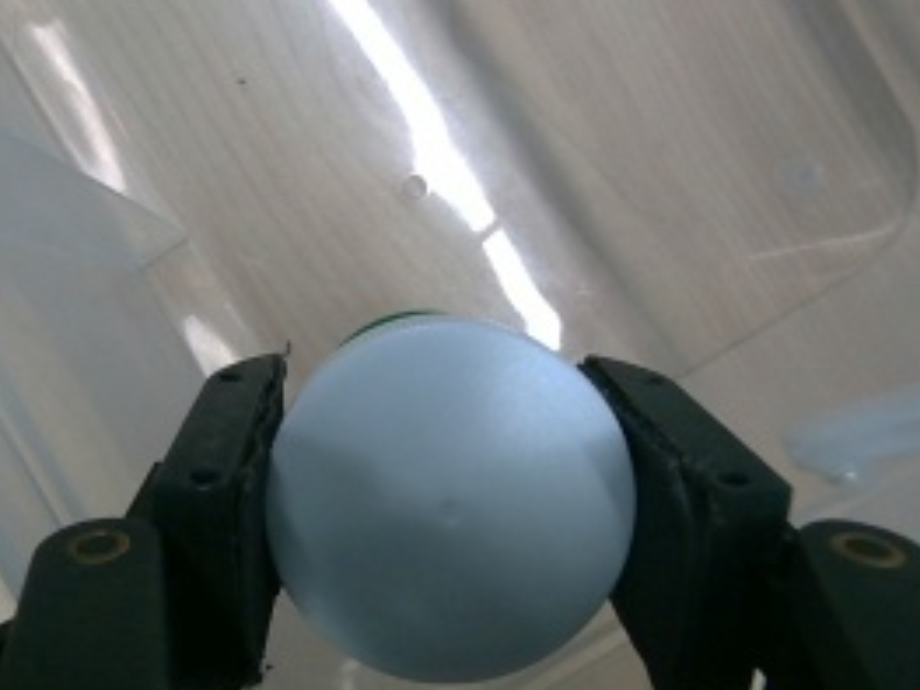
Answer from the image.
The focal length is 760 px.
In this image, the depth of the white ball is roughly 3.1 inches.
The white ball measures 1.6 inches across.
